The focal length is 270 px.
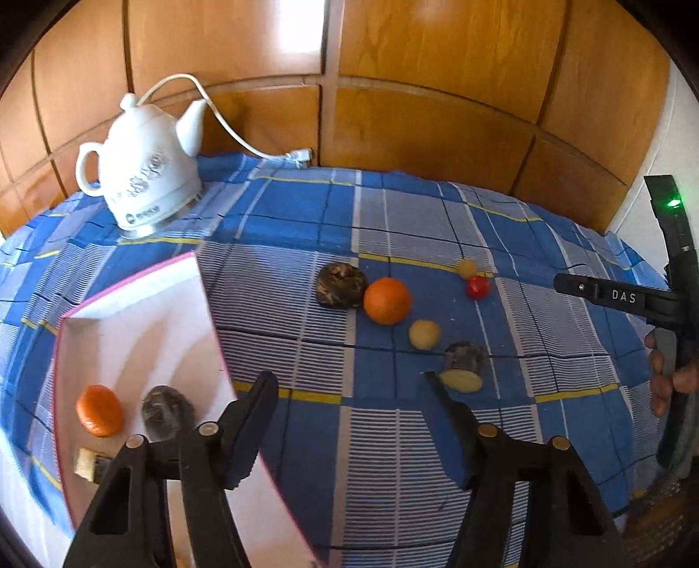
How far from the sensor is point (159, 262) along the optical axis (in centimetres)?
25.3

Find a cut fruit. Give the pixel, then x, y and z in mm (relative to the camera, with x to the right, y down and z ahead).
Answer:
(463, 367), at (85, 46, 180)

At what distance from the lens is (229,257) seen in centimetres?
26.2

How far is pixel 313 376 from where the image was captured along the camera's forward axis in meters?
0.198

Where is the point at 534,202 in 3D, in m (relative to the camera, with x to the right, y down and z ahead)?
(0.409, -0.224, 0.451)

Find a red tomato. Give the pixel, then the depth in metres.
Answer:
(477, 287), 0.255 metres

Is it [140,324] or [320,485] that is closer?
[320,485]

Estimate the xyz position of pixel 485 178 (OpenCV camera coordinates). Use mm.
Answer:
(268, -246, 430)

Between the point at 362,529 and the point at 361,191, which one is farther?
the point at 361,191

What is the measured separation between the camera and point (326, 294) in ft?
0.746

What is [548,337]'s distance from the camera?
0.241 metres

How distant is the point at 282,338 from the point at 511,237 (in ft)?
1.165

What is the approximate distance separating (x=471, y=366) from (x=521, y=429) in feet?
0.283

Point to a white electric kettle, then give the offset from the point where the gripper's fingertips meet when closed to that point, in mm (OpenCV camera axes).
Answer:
(140, 175), offset (-252, -193, 95)

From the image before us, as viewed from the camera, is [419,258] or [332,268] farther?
[419,258]

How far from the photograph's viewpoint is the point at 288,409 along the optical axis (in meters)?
0.180

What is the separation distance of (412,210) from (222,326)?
0.282 meters

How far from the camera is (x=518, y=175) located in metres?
0.412

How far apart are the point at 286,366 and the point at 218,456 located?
13.8cm

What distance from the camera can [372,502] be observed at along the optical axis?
0.142 meters

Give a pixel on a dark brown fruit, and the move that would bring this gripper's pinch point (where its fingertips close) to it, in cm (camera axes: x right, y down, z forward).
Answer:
(341,286), offset (-0.5, -5.0, 9.6)
